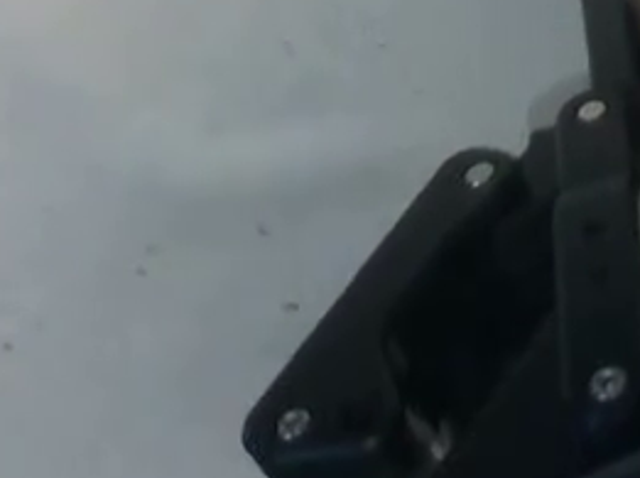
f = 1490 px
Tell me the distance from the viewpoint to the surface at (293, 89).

Approximately 455 mm

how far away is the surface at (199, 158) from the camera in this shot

Approximately 478 mm

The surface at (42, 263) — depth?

Approximately 520 mm

